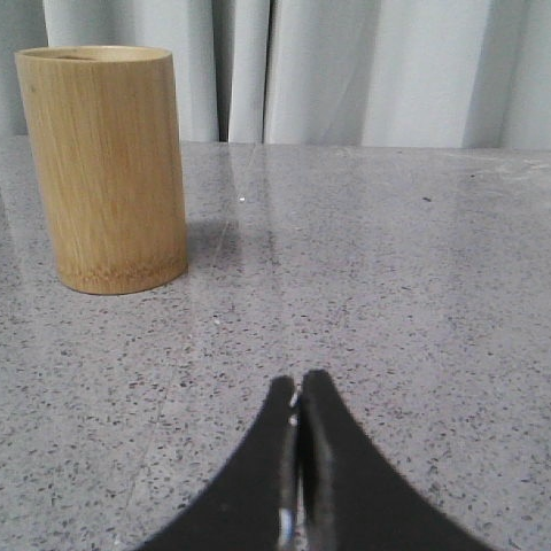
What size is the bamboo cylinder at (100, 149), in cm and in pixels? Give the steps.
Real size ≈ 14.7 cm
Endpoints: (92, 46), (113, 293)
Size in the image = √((113 - 92)² + (293 - 46)²) = 248 px
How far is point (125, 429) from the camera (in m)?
0.227
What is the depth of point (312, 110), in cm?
66.3
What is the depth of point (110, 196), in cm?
30.4
